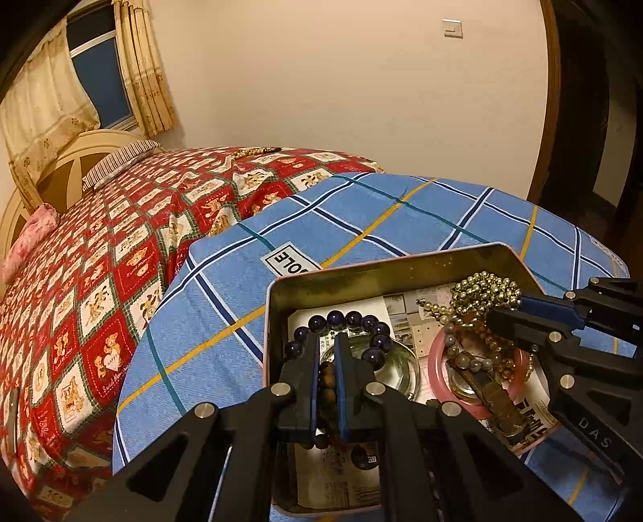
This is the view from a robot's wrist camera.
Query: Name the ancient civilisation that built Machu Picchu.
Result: The Inca civilisation built Machu Picchu.
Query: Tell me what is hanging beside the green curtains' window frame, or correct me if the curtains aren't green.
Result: The curtains are cream, not green.
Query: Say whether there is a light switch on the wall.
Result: Yes, there is a switch on the wall.
Query: What's the depth of the spot at (x=251, y=200) in this frame in cm? Just the number.
Result: 34.7
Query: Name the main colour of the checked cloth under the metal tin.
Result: Blue
